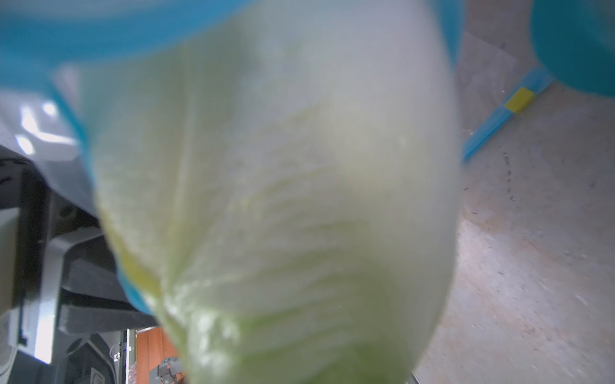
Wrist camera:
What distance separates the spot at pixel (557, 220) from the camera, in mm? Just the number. 146
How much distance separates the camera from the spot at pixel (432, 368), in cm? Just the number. 23.7
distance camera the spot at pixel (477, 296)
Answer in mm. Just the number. 191
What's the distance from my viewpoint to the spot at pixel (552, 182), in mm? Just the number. 146
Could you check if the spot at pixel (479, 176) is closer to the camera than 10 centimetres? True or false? false
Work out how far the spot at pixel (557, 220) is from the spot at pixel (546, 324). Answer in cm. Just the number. 7.3
